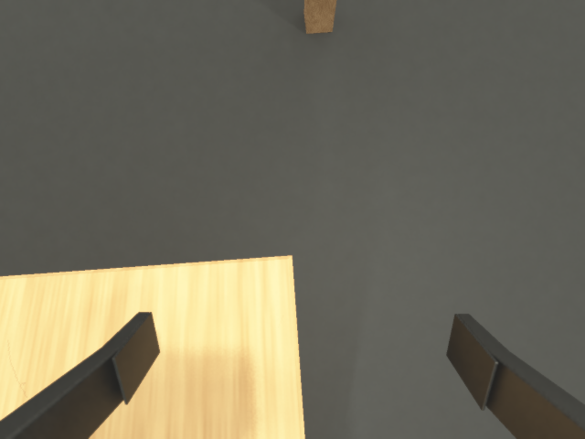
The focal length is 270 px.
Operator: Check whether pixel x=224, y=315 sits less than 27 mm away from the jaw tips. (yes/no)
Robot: no
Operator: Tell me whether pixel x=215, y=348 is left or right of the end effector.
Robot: Confirmed: left.
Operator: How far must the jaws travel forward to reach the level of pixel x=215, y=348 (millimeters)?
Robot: 22 mm from the fingertips.
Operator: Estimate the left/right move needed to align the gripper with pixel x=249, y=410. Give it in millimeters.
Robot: About 23 mm to the left.
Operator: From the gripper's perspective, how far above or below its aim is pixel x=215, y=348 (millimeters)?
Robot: Roughly 29 mm down.
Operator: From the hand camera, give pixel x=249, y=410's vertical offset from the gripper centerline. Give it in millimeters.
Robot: Roughly 49 mm down.
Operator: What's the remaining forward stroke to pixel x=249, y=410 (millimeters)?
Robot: 8 mm more.
